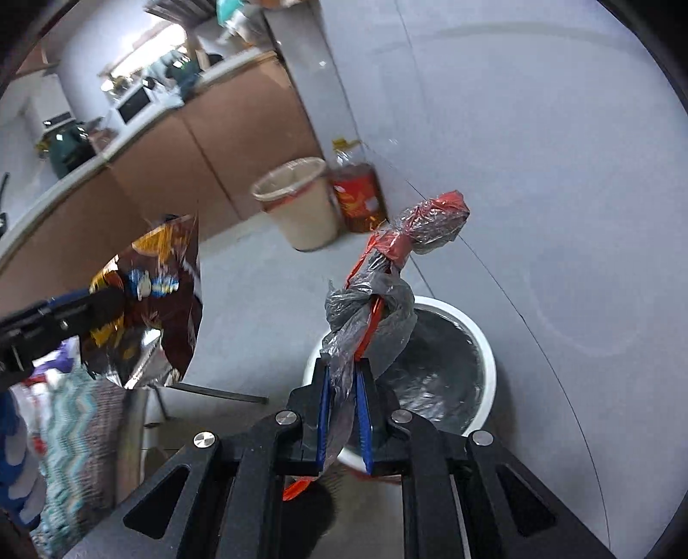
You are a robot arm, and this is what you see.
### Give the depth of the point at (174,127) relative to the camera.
Approx. 29.6 in.

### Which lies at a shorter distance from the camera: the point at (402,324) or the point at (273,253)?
The point at (402,324).

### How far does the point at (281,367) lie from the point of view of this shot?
Approx. 27.0 in.

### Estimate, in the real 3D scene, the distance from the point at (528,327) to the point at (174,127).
Approx. 49.9 in.

